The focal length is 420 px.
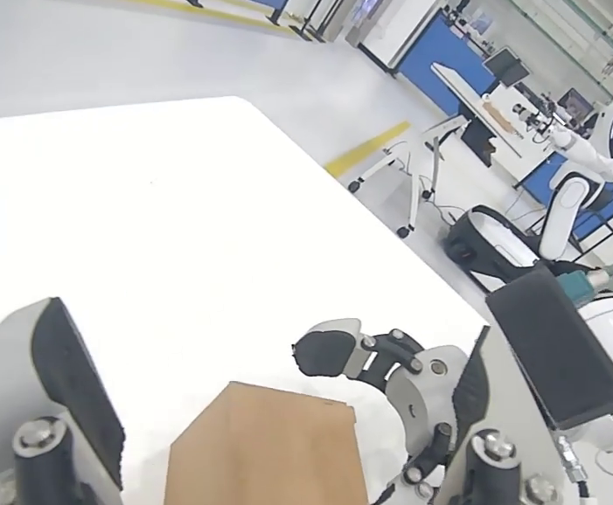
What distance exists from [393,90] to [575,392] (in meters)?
5.70

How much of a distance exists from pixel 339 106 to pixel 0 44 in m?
2.54

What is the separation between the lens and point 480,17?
5.47m

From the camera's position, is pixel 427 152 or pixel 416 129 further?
pixel 416 129

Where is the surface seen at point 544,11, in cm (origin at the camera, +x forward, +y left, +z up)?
(507.0, -264.4, 268.3)

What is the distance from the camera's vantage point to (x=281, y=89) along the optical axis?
2992 millimetres

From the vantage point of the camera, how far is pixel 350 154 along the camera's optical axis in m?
2.90

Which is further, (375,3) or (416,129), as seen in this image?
(375,3)

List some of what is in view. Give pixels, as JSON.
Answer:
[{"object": "carton", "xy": [266, 484]}]

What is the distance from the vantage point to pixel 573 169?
8.210 feet

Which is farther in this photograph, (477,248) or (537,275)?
(477,248)

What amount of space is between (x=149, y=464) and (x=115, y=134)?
0.33m

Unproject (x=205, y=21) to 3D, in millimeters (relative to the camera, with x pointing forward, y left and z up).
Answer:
(3025, 704, 1587)

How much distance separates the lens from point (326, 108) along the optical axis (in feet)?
10.91

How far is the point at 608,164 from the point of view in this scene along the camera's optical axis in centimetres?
224.9

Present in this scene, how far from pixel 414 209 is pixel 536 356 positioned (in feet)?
7.84

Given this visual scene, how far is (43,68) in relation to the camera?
1.52 metres

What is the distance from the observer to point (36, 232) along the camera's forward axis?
0.28 m
